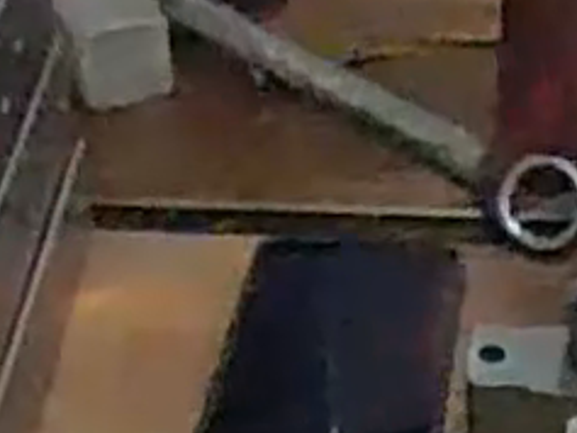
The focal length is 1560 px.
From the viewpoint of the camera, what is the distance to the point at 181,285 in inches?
22.83

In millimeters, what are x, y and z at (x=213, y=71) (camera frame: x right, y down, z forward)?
(-34, -66, 724)

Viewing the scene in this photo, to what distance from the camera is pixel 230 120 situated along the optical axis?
69.2cm

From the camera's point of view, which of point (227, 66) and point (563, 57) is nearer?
point (563, 57)

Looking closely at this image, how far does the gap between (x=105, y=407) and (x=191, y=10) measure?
25.8cm

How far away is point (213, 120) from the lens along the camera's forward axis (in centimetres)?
69.4

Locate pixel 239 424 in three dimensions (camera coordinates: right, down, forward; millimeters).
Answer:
(-16, 68, 513)

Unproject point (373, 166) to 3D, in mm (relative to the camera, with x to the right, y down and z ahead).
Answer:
(36, -21, 657)

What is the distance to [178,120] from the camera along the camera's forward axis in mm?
696

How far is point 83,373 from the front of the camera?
549mm

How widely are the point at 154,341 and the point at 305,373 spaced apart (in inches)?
2.33

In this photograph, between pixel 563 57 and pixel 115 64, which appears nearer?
pixel 563 57

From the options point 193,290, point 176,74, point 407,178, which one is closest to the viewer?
point 193,290

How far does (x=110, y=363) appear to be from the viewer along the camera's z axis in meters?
0.549

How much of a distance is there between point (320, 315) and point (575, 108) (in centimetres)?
13.5

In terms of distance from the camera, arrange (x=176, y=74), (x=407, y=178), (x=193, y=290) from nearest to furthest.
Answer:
(x=193, y=290) → (x=407, y=178) → (x=176, y=74)

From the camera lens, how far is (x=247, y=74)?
72.5cm

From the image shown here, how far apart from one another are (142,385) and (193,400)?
0.069 ft

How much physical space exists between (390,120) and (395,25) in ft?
0.433

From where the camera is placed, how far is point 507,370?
452 mm

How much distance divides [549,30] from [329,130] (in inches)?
4.89

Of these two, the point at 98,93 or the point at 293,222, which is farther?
the point at 98,93

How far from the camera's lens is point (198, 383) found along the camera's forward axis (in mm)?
532
